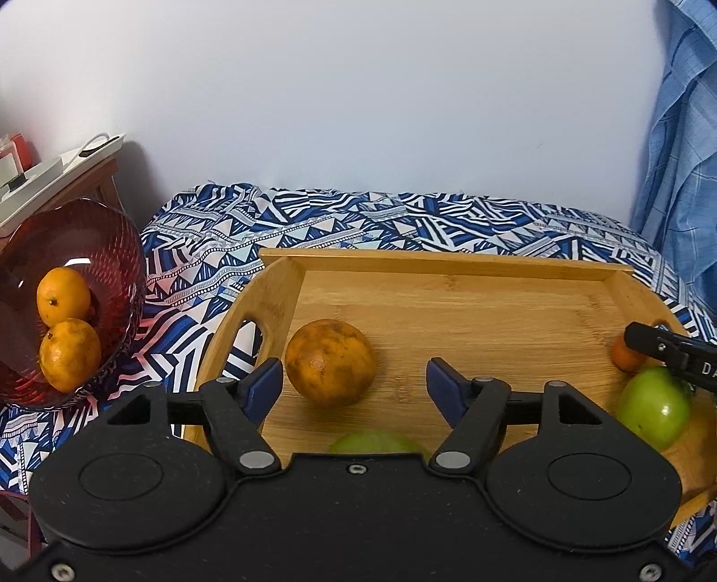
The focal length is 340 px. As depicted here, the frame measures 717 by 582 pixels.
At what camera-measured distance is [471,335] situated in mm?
234

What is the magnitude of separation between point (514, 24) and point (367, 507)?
541 millimetres

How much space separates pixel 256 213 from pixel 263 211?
0.014 metres

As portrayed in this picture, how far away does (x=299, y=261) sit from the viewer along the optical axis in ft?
0.955

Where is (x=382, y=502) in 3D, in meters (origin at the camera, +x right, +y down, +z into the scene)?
(0.005, 0.039, 0.049)

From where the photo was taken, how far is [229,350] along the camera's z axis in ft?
0.646

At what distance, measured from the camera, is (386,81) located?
0.411 m

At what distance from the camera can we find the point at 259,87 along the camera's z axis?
42.1 centimetres

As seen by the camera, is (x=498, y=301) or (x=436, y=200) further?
(x=436, y=200)

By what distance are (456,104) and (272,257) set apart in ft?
1.151

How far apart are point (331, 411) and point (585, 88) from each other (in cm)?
56.9

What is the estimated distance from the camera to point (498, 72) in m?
0.384

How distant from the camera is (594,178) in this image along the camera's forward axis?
0.468 m

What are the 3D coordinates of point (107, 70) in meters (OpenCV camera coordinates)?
(-0.431, -0.366, 0.368)

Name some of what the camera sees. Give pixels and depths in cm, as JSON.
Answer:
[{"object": "wooden tray", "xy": [448, 264], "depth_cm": 28.2}]

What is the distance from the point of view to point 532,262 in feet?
0.904

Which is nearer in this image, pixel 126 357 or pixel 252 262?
pixel 126 357

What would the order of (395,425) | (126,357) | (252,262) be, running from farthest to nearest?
(252,262), (126,357), (395,425)
